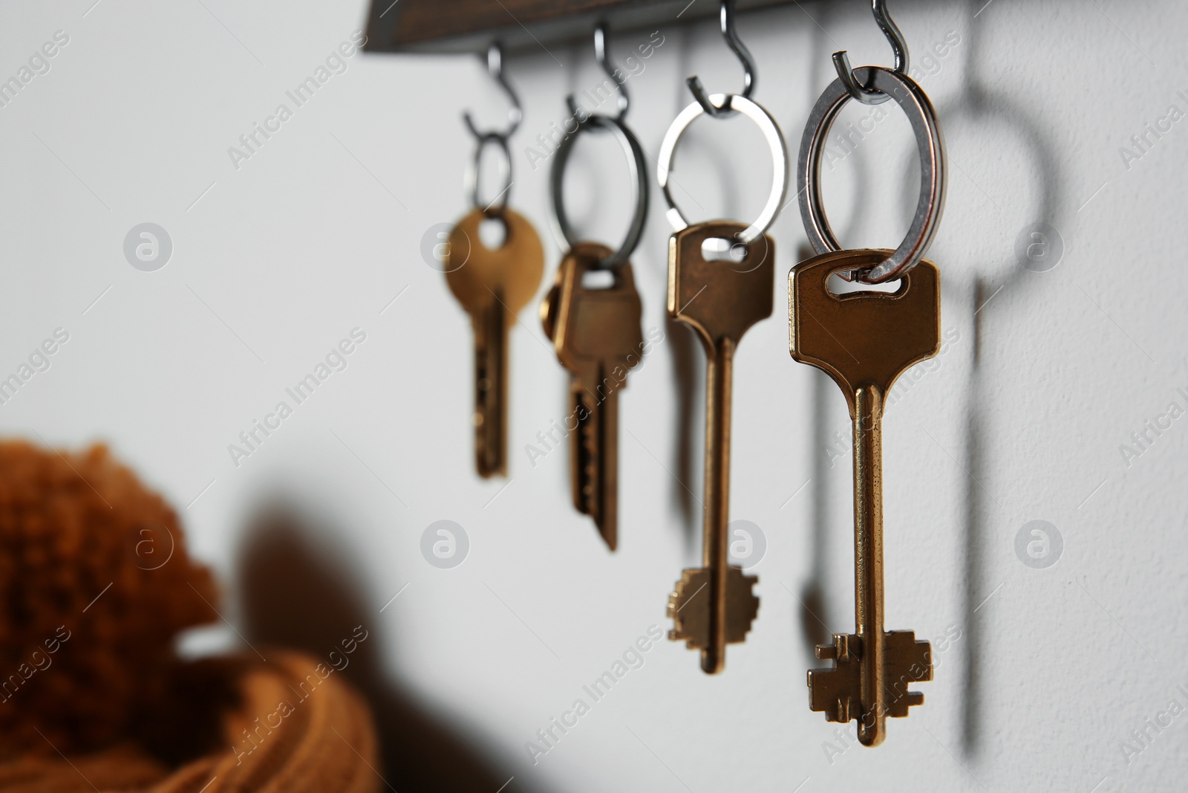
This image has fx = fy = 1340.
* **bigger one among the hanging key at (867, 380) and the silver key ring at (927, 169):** hanging key
